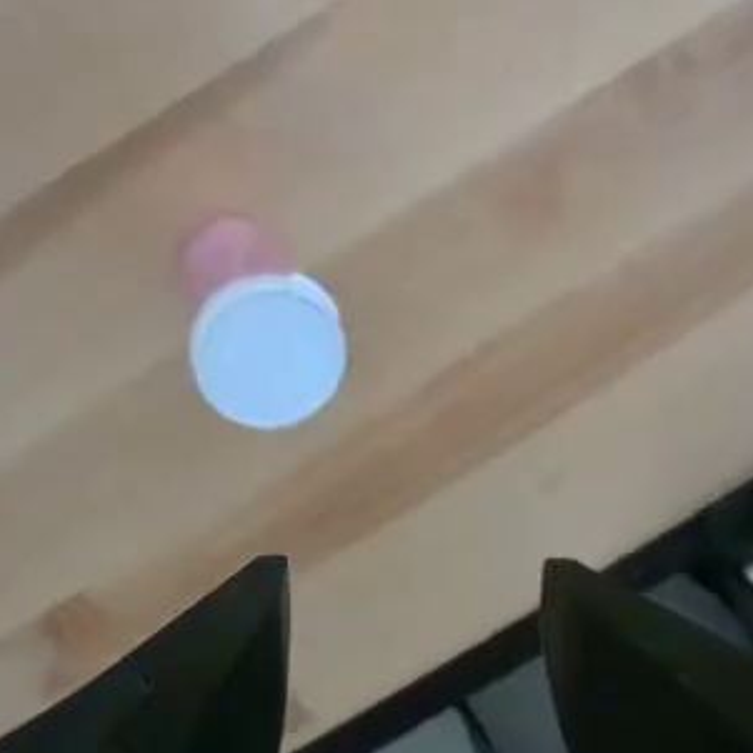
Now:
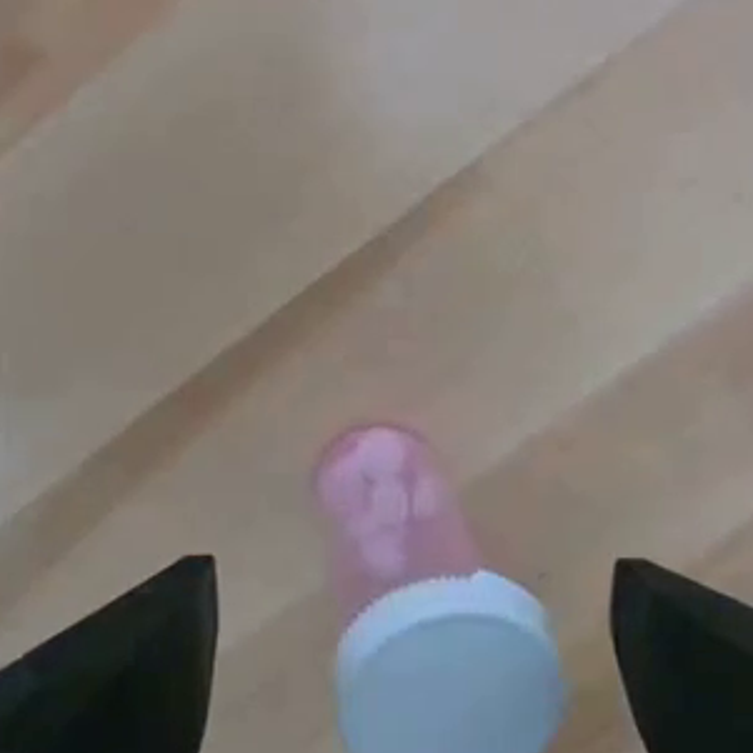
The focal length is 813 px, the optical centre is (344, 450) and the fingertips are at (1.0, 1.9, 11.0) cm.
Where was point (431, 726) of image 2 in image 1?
[258, 372]
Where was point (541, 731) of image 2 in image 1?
[332, 383]
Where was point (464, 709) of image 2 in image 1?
[281, 361]
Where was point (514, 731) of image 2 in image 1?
[316, 376]
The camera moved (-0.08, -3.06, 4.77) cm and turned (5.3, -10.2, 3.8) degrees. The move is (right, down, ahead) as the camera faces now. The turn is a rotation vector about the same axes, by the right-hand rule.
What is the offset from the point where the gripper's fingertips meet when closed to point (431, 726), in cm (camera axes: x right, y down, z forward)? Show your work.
Match in image 1: (258, 372)
Lens distortion: small
Corrected for the turn = (258, 372) rotated by (-5.3, 10.2, -3.8) degrees = (401, 449)
Parallax in y = 449 - 726 = -277 px
Pixels from centre = 449 - 450 = -1 px
Depth = (focal length · move down - pixels from centre · move ahead) / parallax = (813 · (-3.06) - (-1) · 4.77) / (-277) = (-2487.78 - (-4.77)) / (-277) = -2483.01 / (-277) = 9.0 cm
Right of the camera = (x - centre x) · depth / focal length = (431 - 344) · 9.0 / 813 = 1.0 cm
Down from the camera = (y - centre y) · depth / focal length = (726 - 450) · 9.0 / 813 = 3.1 cm
Offset = (right, down, depth) - fingertips = (1.0, 3.1, 9.0) - (1.0, 1.9, 11.0) = (0.0, 1.2, -2.0) cm
Between the fingers? yes
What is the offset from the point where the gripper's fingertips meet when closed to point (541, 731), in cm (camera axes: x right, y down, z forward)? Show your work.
Match in image 1: (332, 383)
Lens distortion: small
Corrected for the turn = (332, 383) rotated by (-5.3, 10.2, -3.8) degrees = (476, 454)
Parallax in y = 454 - 731 = -277 px
Pixels from centre = 454 - 450 = 4 px
Depth = (focal length · move down - pixels from centre · move ahead) / parallax = (813 · (-3.06) - 4 · 4.77) / (-277) = (-2487.78 - 19.08) / (-277) = -2506.86 / (-277) = 9.1 cm
Right of the camera = (x - centre x) · depth / focal length = (541 - 344) · 9.1 / 813 = 2.2 cm
Down from the camera = (y - centre y) · depth / focal length = (731 - 450) · 9.1 / 813 = 3.1 cm
Offset = (right, down, depth) - fingertips = (2.2, 3.1, 9.1) - (1.0, 1.9, 11.0) = (1.2, 1.2, -1.9) cm
Between the fingers? yes
